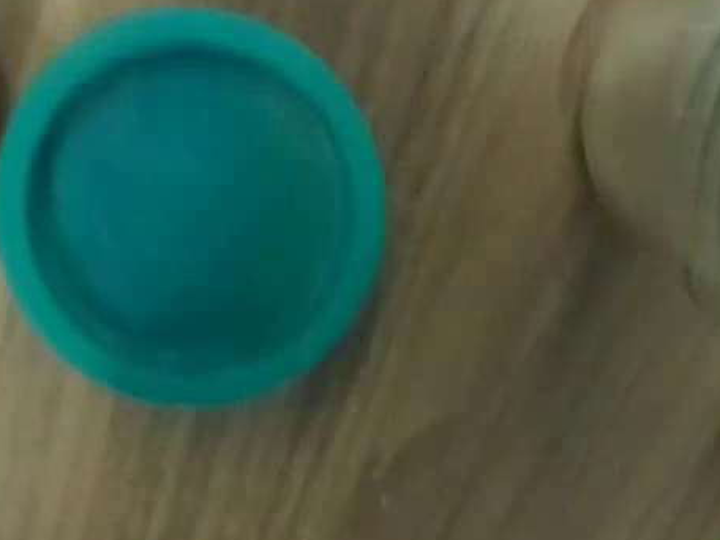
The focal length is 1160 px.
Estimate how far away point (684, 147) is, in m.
0.145
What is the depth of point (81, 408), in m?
0.214
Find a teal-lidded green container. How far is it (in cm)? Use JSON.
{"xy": [188, 206], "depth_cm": 15.3}
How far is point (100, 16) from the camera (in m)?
0.191
